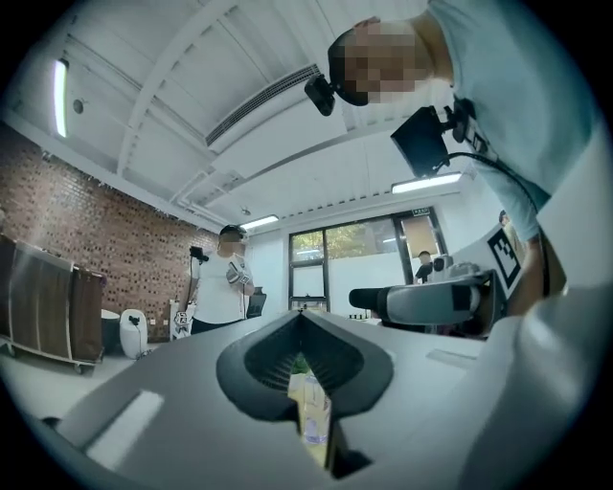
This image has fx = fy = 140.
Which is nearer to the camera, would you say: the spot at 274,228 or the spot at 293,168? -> spot at 293,168
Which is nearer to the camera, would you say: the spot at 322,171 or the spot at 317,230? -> spot at 322,171
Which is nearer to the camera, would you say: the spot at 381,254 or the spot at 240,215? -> spot at 381,254
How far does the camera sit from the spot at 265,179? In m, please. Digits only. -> 2.38
